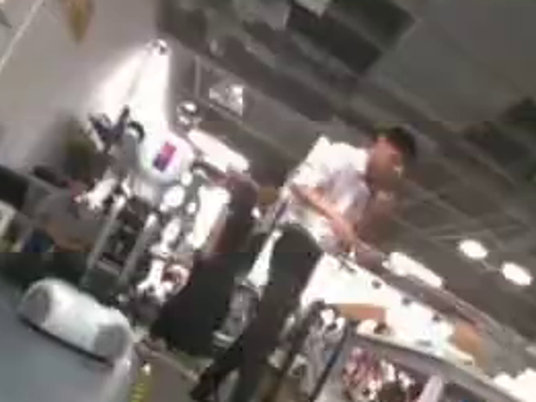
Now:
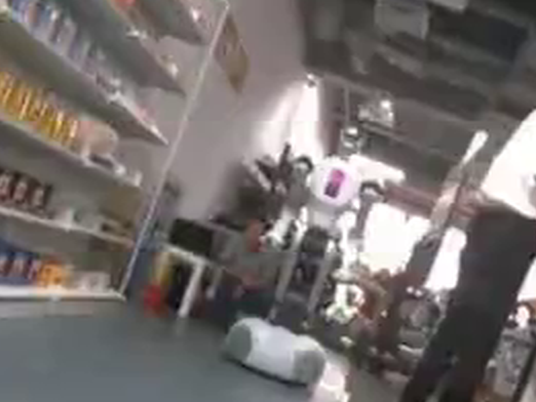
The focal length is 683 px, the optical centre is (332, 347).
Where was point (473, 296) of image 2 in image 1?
[283, 293]
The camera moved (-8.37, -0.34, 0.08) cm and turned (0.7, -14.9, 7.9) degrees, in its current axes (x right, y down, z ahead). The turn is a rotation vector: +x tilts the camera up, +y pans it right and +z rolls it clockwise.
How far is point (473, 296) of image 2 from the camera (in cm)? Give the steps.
In image 1: (283, 293)
Lens distortion: small
Corrected for the turn = (283, 293) rotated by (-0.7, 14.9, -7.9) degrees = (455, 296)
Disparity in x = 455 - 473 = -18 px
Pixels from centre = 455 - 332 = 123 px
Depth = (focal length * move right - pixels from centre * move ahead) / disparity = (683 * (-8.37) - 123 * 0.08) / (-18) = (-5716.71 - 9.84) / (-18) = -5726.55 / (-18) = 318.1 cm
